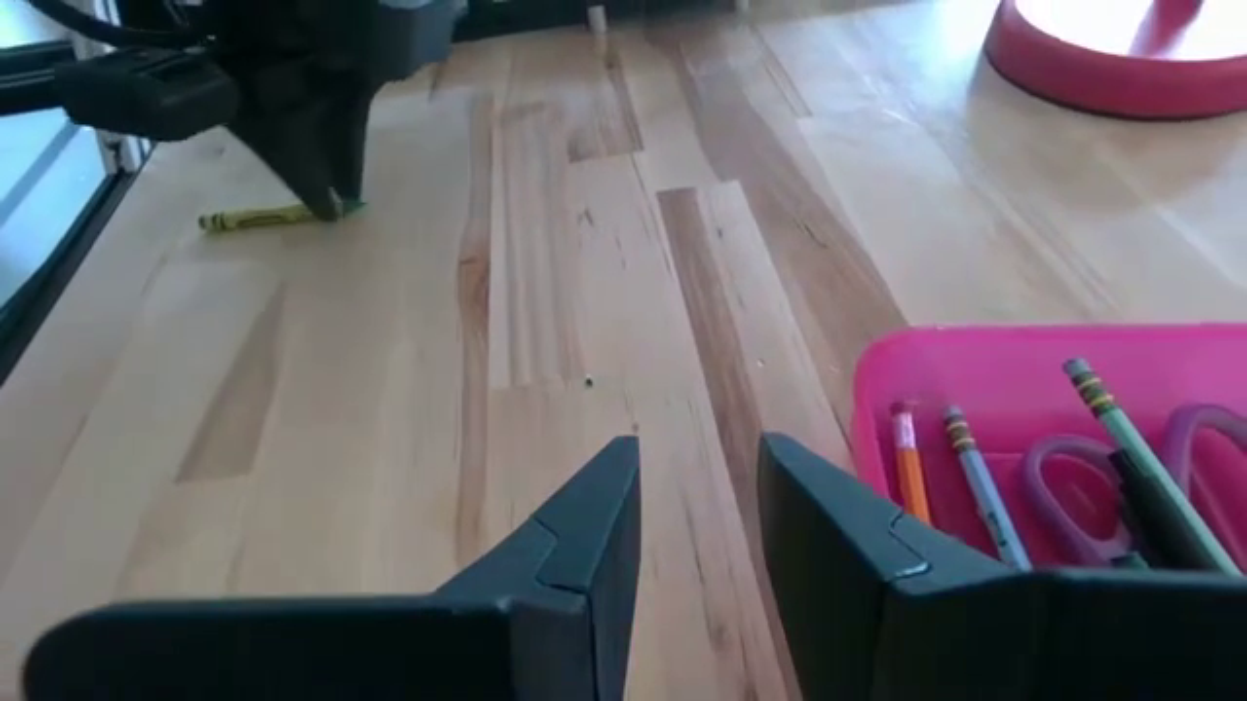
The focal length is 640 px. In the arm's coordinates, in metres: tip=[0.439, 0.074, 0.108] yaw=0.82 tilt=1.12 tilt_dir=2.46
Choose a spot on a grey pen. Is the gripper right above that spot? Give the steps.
Grey pen: at (994, 513)
Where the gripper would land: (727, 659)
Error right in the picture ≈ 0.085 m
Error up in the picture ≈ 0.035 m
Picture right, in the arm's axes = (cos(yaw), sin(yaw)) = (cos(0.82), sin(0.82)) = (0.682, 0.731)
Picture up, in the arm's axes = (-sin(yaw), cos(yaw)) = (-0.731, 0.682)
Move = error right · picture right + error up · picture up = 0.085 · (0.682, 0.731) + 0.035 · (-0.731, 0.682) = (0.032, 0.086) m
Goal = tip + move = (0.439, 0.074) + (0.032, 0.086) = (0.471, 0.160) m
Length of the move = √(0.032² + 0.086²) = 0.092 m
Lined up (within 0.02 m)? 0.092 ≥ 0.02, so no
